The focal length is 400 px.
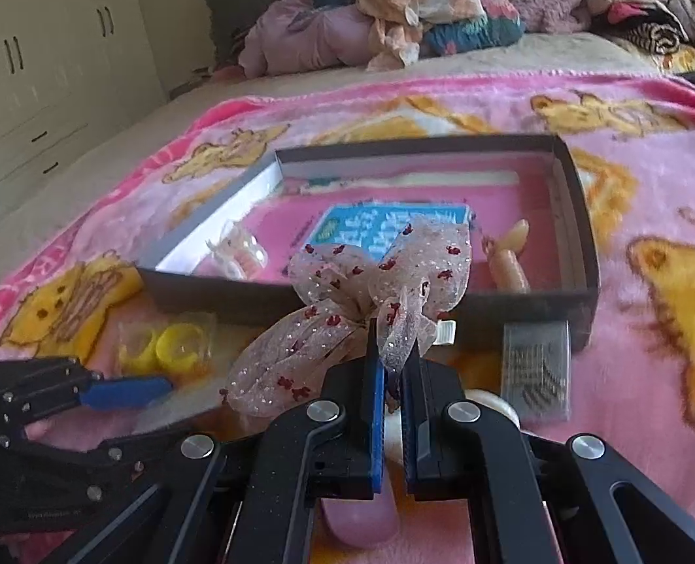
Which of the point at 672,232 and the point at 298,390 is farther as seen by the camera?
the point at 672,232

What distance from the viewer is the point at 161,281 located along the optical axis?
26.3 cm

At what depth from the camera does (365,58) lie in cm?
113.3

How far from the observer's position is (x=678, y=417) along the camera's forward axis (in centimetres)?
12.7

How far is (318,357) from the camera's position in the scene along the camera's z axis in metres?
0.134

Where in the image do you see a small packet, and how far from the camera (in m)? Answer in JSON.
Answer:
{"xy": [534, 366], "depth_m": 0.156}

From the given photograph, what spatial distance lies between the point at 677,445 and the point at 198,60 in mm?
2985

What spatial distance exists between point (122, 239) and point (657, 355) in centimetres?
51.5

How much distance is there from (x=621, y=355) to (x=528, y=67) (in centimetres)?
83.8

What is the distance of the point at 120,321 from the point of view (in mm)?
288

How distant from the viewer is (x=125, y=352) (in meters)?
0.248

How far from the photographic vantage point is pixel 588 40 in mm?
970

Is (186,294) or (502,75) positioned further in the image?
(502,75)

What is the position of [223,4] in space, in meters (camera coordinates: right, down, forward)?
(-0.787, -1.586, 1.874)

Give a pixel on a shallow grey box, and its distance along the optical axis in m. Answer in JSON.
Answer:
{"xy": [581, 220], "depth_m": 0.206}

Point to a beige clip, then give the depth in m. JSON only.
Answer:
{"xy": [508, 253], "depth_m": 0.221}

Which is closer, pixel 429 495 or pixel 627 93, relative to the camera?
pixel 429 495

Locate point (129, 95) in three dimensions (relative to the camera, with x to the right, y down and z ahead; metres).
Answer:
(-1.574, -1.239, 2.302)

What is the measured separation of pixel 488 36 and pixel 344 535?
126.4 centimetres

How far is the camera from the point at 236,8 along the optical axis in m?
1.862
